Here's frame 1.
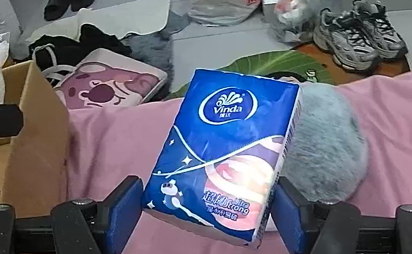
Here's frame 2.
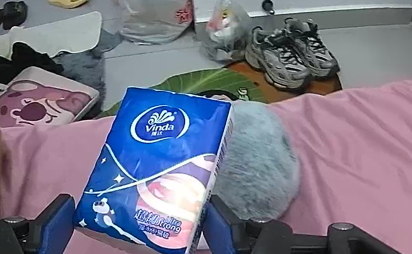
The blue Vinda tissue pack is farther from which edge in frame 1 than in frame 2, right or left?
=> Left
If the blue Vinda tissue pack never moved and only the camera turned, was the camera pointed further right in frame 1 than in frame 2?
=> No
